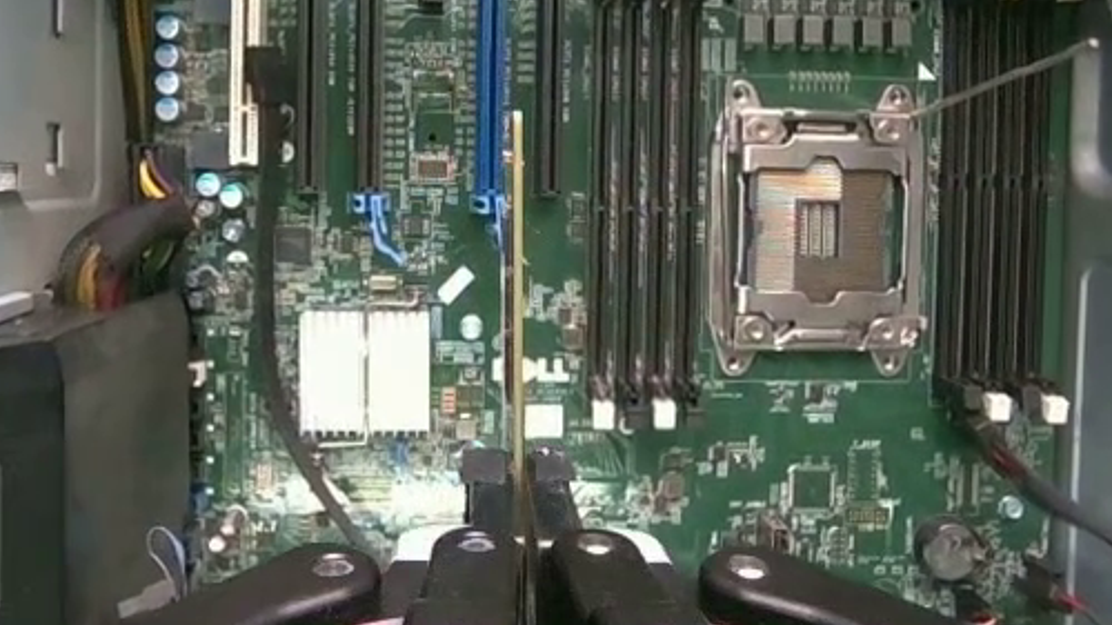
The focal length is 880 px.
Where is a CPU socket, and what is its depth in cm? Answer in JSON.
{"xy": [815, 192], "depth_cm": 30.3}
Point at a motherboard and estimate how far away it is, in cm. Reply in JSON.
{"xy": [623, 58], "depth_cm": 30.1}
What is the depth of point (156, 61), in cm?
29.5
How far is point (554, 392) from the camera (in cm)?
30.5
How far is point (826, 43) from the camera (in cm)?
30.3
